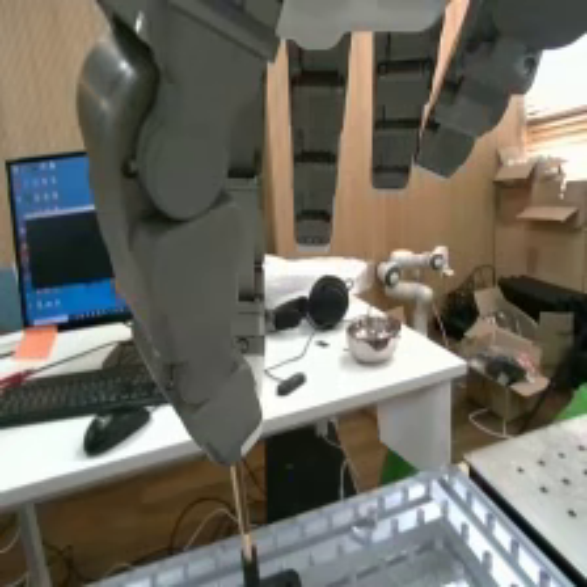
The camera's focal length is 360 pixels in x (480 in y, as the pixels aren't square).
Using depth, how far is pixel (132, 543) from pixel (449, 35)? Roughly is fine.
3.1 m.

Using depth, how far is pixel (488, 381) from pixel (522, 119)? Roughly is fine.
1.9 m.

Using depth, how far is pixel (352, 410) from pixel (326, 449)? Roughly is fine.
0.4 m.

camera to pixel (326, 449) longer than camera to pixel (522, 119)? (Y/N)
N.

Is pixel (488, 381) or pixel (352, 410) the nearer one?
Pixel (352, 410).

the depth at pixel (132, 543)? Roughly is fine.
1.5 m.

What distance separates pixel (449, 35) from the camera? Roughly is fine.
2.7 m.

